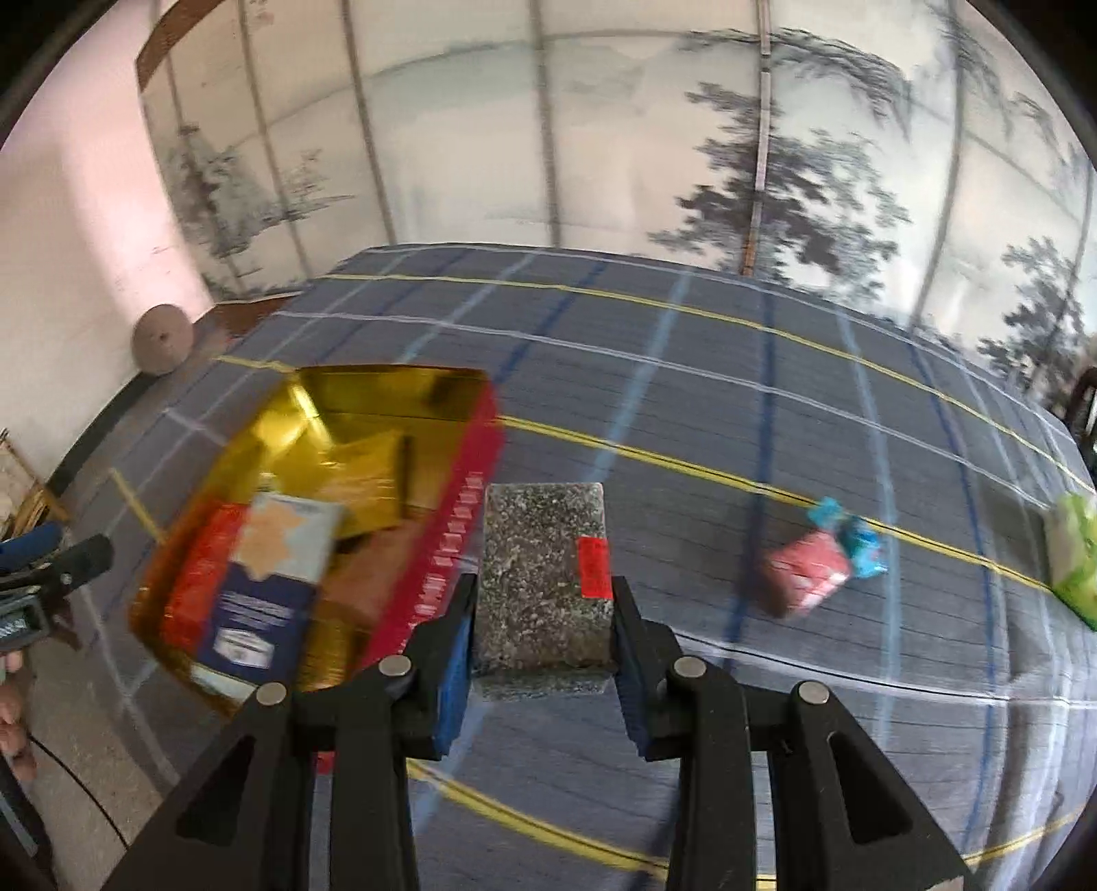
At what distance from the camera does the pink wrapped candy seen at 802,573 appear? 175 millimetres
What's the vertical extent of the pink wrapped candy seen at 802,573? 24 millimetres
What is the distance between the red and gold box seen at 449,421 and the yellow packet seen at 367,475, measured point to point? 79 millimetres
